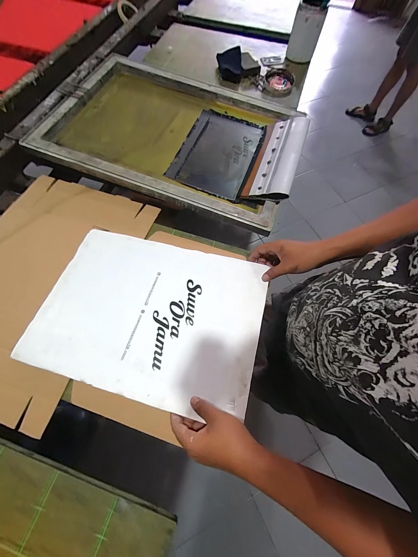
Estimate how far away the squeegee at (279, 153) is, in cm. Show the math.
Edges: (298, 116), (263, 200)
Actual size: about 24.8 cm
Size in pixels = sqrt((298 - 263)^2 + (200 - 116)^2) = 91 px
Focal length: about 220 px
Depth = focal length * actual size / size in pixels = 220 * 24.8 / 91 = 60.0 cm
